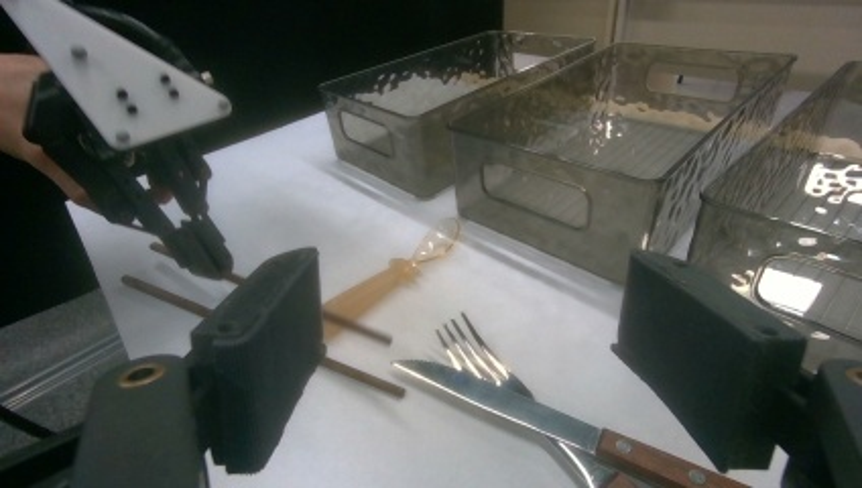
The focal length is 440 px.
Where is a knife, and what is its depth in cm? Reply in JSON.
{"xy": [657, 466], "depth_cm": 17.6}
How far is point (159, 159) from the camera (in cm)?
25.9
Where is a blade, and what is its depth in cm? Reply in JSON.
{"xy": [499, 401], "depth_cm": 21.3}
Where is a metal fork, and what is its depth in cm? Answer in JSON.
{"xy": [476, 360], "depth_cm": 24.3}
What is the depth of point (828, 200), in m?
0.32
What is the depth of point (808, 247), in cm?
18.2
